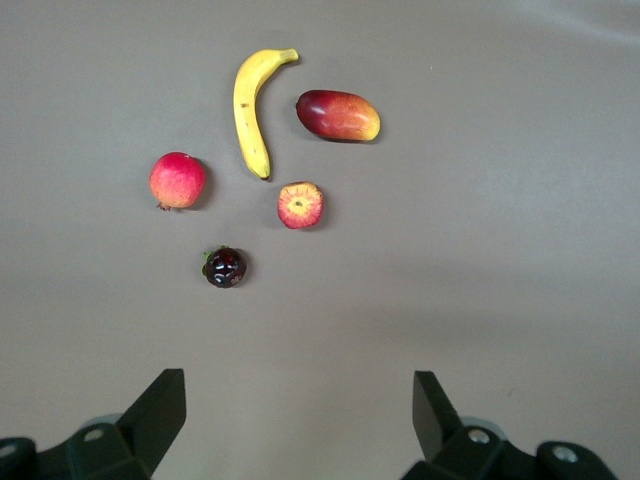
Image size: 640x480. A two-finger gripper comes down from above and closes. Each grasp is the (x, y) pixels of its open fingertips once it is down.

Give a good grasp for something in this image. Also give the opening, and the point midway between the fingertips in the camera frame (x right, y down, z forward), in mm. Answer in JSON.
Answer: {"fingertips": [[212, 244], [241, 287]], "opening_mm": 78, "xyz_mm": [-146, 34, 592]}

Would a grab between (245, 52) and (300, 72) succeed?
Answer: No

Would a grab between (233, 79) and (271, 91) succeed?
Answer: Yes

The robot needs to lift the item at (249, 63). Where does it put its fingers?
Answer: [[230, 105], [265, 113]]

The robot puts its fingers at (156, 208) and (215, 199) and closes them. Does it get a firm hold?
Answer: No

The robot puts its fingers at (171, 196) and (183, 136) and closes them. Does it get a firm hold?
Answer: No

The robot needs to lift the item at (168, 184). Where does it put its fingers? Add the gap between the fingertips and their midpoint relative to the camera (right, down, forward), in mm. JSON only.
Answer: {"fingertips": [[176, 211], [183, 149]], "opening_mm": 90, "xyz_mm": [-208, -92, 560]}

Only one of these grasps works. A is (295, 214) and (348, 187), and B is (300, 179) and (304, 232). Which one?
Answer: B

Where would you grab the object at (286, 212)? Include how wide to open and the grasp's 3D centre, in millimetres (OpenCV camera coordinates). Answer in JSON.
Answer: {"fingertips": [[272, 208], [329, 203]], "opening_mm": 82, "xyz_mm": [-32, -56, 564]}

